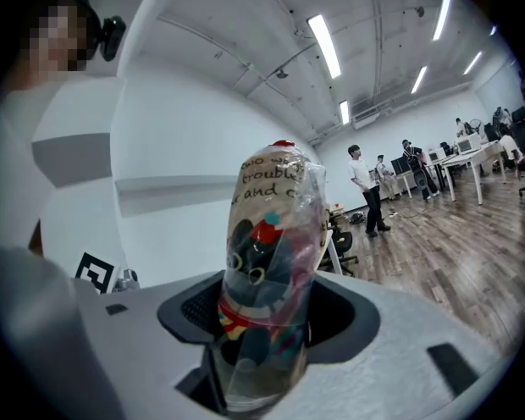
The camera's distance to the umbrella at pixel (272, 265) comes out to 0.074m.
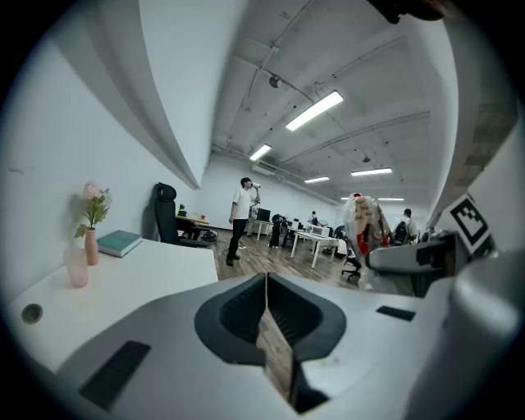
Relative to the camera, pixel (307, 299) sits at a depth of 0.063m.
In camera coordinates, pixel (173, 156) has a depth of 1.208m.
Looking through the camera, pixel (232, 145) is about 4.420m away.
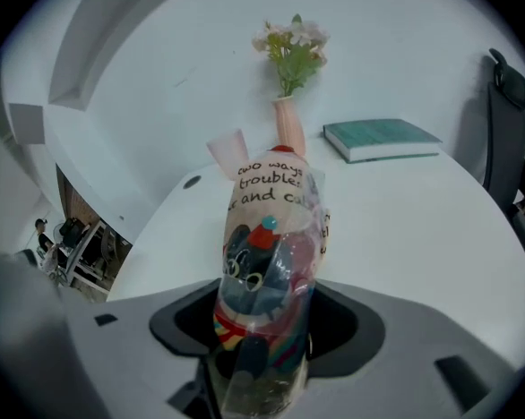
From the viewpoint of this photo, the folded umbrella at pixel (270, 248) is 0.075m away.
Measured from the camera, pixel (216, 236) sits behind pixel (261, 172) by 0.106m.
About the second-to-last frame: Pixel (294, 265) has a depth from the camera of 2.886m.
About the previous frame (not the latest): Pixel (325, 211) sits 6.263m from the camera.
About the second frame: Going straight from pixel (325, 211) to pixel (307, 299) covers 6.982m.
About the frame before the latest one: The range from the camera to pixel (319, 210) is 6.331m.
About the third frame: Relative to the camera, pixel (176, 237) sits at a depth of 0.238m.
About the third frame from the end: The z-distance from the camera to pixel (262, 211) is 0.084m.
